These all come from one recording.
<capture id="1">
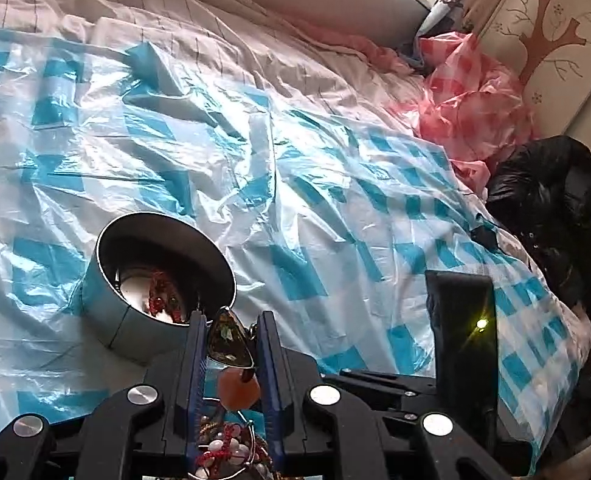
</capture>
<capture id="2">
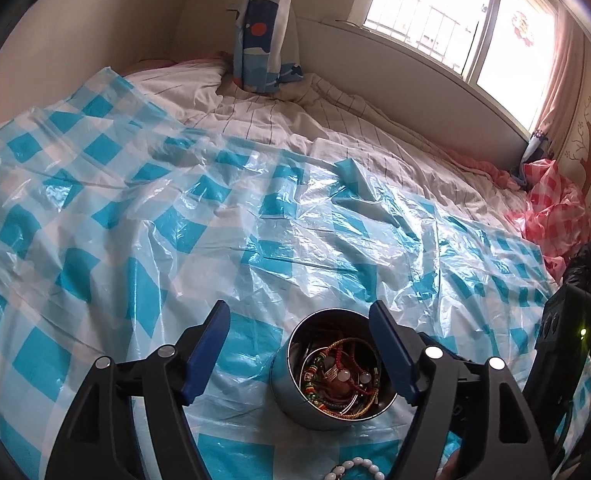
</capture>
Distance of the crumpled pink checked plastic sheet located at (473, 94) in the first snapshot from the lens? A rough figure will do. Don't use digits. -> Forty-four inches.
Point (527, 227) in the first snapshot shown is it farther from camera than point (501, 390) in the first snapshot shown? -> Yes.
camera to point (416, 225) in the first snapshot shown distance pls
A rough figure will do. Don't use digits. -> Twenty-three inches.
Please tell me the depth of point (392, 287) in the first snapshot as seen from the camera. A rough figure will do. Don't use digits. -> Sixteen inches.
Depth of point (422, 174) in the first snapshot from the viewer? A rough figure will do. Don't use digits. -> Thirty-one inches.
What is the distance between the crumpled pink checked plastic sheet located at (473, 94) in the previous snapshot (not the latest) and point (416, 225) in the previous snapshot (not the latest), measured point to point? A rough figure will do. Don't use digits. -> Thirty-two inches.
